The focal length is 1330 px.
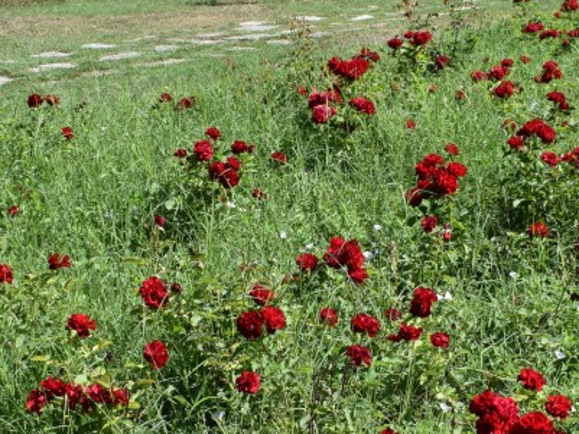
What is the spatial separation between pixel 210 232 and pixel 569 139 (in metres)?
1.68

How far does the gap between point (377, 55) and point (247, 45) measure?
13.1ft

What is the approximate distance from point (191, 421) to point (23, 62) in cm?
693

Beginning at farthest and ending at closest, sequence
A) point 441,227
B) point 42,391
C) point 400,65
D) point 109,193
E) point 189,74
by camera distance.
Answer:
point 189,74 > point 400,65 > point 109,193 > point 441,227 > point 42,391

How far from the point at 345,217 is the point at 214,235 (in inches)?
18.1

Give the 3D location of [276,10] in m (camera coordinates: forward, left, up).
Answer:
(13.28, 0.12, 2.05)

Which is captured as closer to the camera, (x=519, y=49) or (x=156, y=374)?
(x=156, y=374)

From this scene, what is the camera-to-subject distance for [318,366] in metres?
3.28

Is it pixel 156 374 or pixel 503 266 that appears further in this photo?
pixel 503 266

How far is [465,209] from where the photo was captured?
460 cm

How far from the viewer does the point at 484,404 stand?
100 inches

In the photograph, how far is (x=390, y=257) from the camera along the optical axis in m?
4.04

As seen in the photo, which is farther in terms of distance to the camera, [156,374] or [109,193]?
[109,193]

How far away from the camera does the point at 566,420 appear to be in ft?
9.93

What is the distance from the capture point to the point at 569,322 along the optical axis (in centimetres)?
375

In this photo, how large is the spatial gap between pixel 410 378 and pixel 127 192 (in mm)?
1923

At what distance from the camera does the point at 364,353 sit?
2.93m

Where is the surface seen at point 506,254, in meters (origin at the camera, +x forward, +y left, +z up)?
(4.39, -0.72, -0.12)

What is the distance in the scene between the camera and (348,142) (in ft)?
17.5

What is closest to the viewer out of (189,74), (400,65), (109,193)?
(109,193)

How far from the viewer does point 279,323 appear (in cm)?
297

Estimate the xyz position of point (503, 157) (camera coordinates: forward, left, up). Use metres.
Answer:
(4.85, -0.78, 0.22)

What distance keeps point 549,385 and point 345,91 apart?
2375mm
